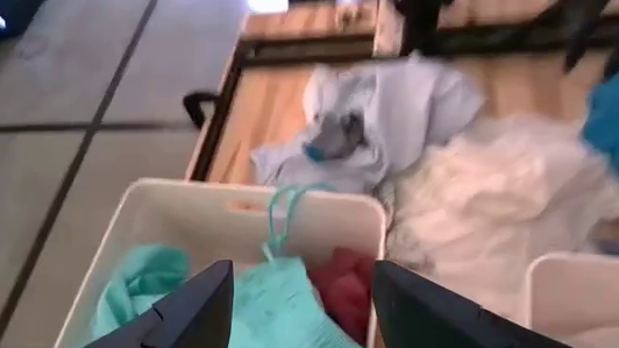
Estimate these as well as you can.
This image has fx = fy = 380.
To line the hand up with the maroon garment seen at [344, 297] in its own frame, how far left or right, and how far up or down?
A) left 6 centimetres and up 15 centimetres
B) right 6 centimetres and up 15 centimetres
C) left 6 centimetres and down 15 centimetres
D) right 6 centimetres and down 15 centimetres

D

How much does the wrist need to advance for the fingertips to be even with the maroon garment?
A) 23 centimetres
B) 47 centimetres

A

